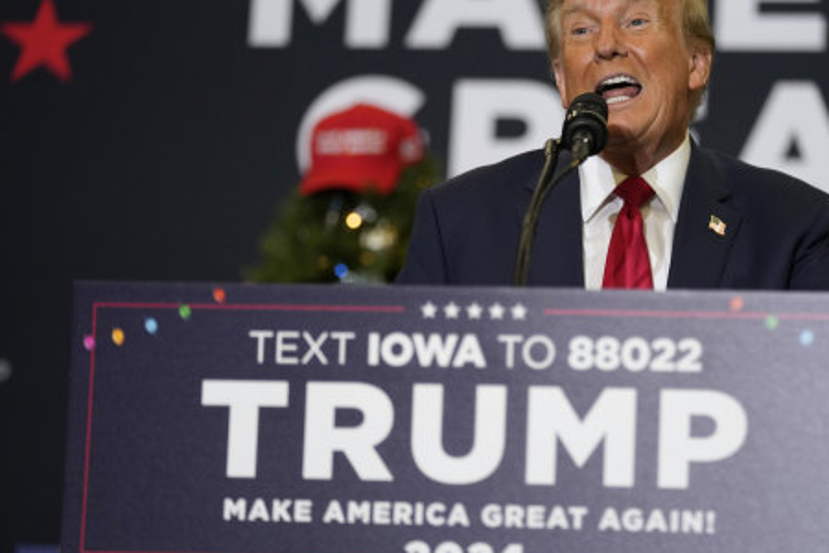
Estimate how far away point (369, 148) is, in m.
15.27
